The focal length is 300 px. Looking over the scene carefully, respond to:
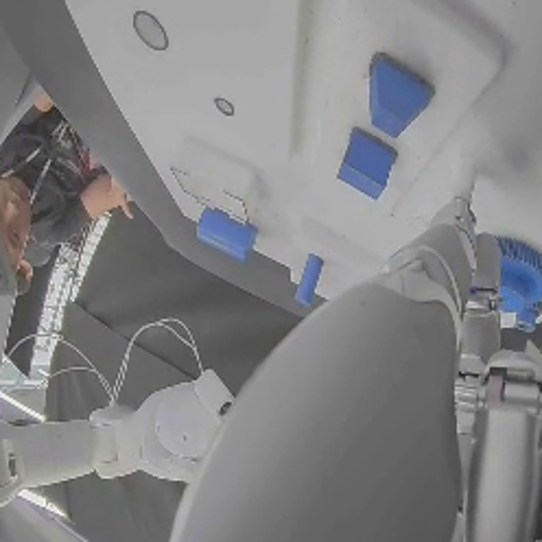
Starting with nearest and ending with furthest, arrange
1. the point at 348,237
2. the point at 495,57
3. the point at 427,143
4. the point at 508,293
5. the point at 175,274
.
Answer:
the point at 495,57, the point at 427,143, the point at 508,293, the point at 348,237, the point at 175,274

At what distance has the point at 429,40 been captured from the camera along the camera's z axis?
79 mm

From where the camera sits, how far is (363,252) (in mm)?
244

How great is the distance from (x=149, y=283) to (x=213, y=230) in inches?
44.17

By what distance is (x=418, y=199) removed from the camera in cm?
16.2

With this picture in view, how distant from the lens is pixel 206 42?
0.430ft

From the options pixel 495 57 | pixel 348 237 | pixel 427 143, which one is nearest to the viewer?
pixel 495 57

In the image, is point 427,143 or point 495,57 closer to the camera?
point 495,57

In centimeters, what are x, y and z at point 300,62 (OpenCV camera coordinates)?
(0.8, -7.3, 12.1)

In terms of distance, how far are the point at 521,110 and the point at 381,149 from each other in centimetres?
6.3

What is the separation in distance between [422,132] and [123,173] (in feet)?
1.424

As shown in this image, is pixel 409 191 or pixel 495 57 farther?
pixel 409 191

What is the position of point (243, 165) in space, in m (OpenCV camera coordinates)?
(-0.023, -0.064, 0.230)

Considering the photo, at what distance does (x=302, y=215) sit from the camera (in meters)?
0.250

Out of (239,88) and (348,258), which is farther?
(348,258)

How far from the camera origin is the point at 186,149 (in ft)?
0.783

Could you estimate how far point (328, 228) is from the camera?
0.244m

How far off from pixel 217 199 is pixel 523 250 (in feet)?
0.762

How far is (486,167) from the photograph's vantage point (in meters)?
0.112

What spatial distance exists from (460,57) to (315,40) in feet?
0.195

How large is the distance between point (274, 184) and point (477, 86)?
0.549 feet

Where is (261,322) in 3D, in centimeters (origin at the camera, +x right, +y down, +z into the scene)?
(-4.5, 17.6, 130.3)

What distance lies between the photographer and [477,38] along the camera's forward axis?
2.89 inches
